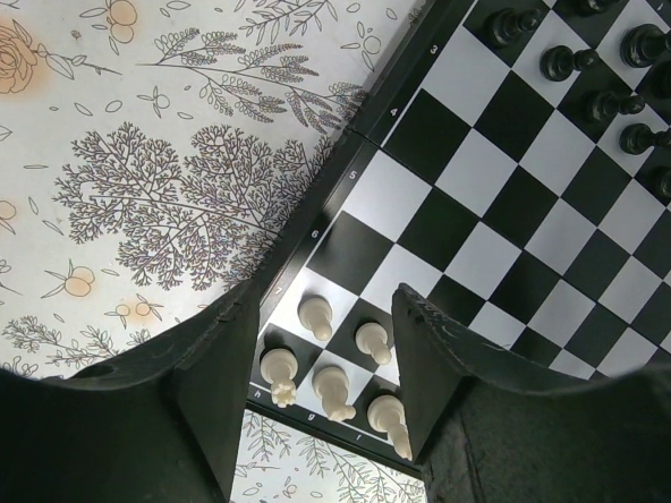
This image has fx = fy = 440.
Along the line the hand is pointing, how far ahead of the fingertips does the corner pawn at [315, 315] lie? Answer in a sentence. Counting only the direction the gripper points, the corner pawn at [315, 315] is ahead of the jaw tips by 22 millimetres.
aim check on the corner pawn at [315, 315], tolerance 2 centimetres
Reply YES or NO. NO
